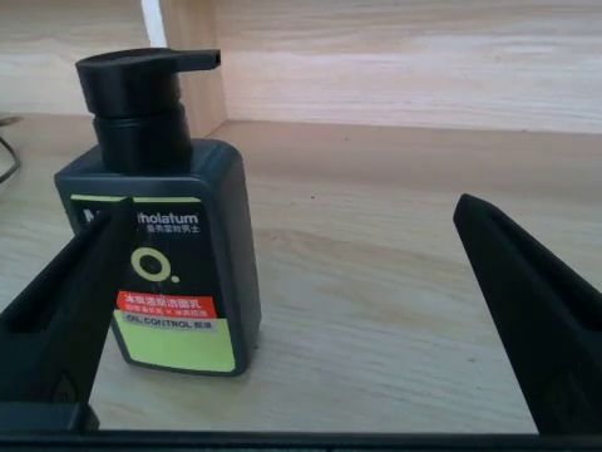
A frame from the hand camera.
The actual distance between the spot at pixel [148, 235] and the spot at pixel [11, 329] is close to 7.9 cm.
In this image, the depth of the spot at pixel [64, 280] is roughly 8.5 cm.
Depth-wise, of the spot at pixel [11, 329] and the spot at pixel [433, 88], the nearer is the spot at pixel [11, 329].
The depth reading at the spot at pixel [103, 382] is 19.3 cm.
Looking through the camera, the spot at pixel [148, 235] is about 14.8 cm away.
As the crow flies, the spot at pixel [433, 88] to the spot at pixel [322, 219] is 22.0 cm.
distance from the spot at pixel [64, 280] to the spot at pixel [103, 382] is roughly 13.3 cm
